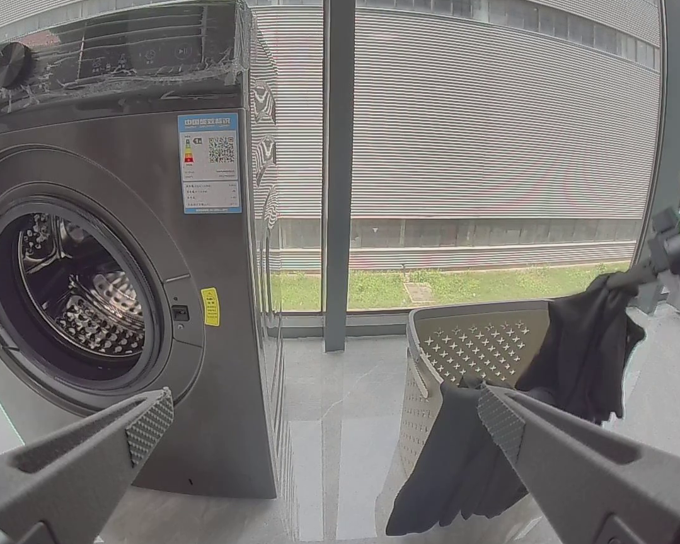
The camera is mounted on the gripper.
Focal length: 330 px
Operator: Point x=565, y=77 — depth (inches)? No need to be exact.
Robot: 36
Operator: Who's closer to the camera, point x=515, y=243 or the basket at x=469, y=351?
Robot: basket at x=469, y=351
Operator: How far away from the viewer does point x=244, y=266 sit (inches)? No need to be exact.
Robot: 15
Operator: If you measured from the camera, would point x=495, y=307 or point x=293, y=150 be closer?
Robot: point x=495, y=307
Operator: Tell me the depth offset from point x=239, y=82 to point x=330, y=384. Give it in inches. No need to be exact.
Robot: 26
